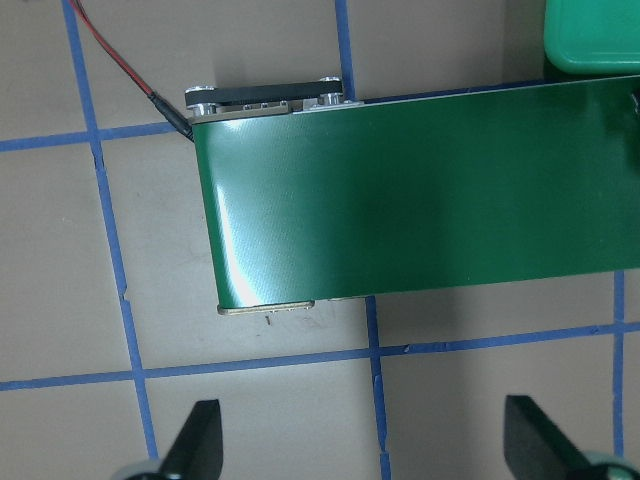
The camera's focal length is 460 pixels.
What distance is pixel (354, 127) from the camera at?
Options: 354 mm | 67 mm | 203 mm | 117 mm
354 mm
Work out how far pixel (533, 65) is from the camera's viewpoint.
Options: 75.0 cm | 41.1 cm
41.1 cm
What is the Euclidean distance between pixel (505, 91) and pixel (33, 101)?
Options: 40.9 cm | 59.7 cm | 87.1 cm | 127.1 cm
40.9 cm
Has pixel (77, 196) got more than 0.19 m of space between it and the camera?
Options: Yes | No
Yes
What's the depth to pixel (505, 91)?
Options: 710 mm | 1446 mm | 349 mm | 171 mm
349 mm
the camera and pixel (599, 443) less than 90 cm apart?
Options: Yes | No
Yes
